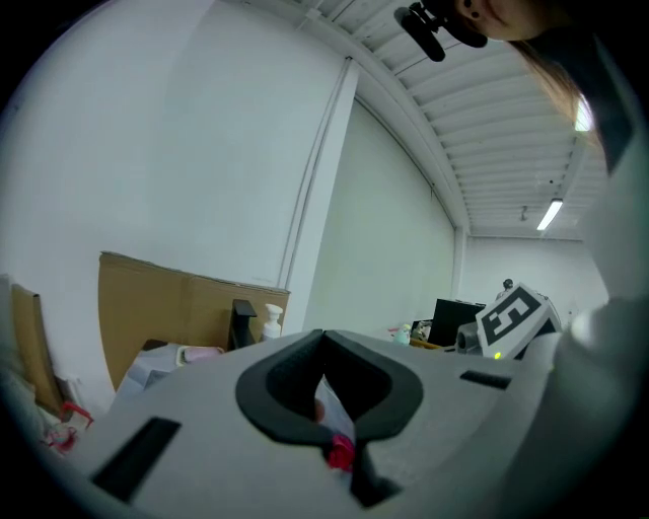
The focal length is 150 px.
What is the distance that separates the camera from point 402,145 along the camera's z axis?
1.397m

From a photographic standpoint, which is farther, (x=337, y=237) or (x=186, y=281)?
(x=337, y=237)

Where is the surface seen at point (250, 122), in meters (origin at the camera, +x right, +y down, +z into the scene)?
(-0.266, -0.499, 0.421)

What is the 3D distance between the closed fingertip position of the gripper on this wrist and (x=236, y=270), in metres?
0.432

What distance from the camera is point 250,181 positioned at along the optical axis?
45.1cm

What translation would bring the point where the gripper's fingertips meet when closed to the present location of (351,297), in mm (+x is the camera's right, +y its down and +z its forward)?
(180, 218, 885)

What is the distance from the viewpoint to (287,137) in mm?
509

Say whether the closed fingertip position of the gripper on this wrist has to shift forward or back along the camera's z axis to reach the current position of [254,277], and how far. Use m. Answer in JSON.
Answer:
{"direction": "forward", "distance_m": 0.363}

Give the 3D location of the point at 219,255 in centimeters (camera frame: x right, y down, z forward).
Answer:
(-31.3, -0.4, 40.9)

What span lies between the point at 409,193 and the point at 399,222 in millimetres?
456

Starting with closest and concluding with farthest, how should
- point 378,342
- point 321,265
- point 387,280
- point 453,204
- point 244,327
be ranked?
point 378,342, point 244,327, point 321,265, point 387,280, point 453,204

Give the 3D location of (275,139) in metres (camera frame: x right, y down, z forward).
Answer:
(-0.183, -0.449, 0.482)

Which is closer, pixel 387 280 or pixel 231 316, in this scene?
pixel 231 316

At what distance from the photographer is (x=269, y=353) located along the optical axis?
0.071 m

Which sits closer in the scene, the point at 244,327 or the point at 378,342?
the point at 378,342

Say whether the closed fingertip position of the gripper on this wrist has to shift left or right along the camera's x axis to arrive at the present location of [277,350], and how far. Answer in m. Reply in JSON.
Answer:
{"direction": "left", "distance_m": 0.033}

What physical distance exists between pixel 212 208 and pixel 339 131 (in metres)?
0.662

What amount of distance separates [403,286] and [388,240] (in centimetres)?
54.6

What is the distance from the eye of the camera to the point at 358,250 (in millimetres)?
1008

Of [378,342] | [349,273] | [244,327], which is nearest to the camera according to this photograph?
[378,342]

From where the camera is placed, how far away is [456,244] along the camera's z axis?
302.2cm

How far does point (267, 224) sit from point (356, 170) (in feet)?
2.659

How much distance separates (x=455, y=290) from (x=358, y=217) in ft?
11.506

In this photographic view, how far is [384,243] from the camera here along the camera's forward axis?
119.0cm

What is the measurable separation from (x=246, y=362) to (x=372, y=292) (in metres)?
1.167

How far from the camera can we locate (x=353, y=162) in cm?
95.8

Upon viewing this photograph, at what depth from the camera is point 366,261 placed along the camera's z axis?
41.97 inches
